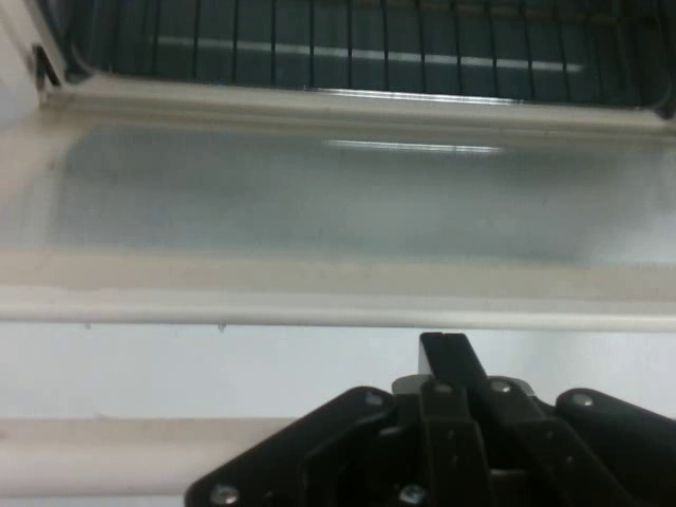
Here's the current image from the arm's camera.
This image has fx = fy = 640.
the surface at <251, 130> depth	42.0 centimeters
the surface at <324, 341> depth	38.3 centimeters
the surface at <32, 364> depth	36.0 centimeters
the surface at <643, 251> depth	43.4 centimeters
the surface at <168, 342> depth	37.2 centimeters
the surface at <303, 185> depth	42.3 centimeters
